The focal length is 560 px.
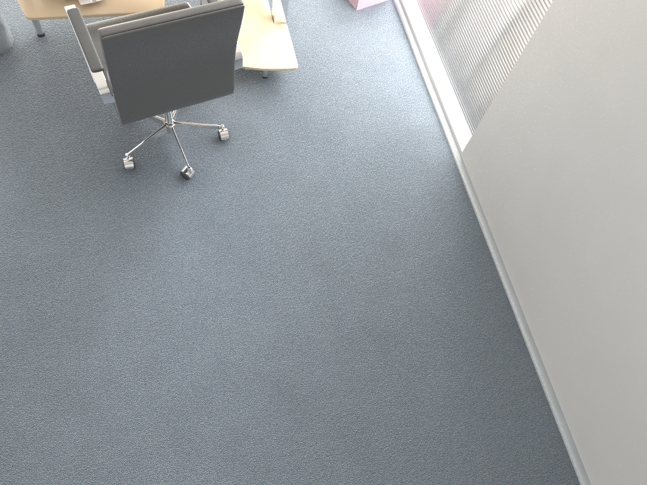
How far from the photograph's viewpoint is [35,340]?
2330mm

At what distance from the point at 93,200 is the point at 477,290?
1887 millimetres

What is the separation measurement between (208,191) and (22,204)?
849mm

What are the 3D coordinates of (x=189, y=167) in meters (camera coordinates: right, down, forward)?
(-0.65, -0.37, 2.71)

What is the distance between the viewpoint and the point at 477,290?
2715mm

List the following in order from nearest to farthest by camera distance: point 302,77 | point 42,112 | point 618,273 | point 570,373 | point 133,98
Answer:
point 618,273
point 133,98
point 570,373
point 42,112
point 302,77

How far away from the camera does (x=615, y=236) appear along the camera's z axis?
6.59ft

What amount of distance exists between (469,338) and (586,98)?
3.77 feet

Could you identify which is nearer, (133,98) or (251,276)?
(133,98)

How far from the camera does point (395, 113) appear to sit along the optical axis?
3.15 m

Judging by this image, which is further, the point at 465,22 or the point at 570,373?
the point at 465,22

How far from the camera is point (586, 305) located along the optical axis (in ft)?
7.27

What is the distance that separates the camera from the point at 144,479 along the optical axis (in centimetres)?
215

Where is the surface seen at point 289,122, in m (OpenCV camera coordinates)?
(-0.18, -0.64, 3.01)

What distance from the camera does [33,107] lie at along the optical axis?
9.31 feet

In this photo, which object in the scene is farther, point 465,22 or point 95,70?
point 465,22

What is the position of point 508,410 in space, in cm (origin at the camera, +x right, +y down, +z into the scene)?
(82, 74, 247)

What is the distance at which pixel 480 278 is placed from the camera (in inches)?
108

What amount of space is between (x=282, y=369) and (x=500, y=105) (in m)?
1.56

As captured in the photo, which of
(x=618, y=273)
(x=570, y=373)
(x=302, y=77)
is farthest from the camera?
(x=302, y=77)

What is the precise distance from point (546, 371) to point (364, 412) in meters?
0.87

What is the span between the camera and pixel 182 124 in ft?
9.12

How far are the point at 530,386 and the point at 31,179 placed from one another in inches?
98.8
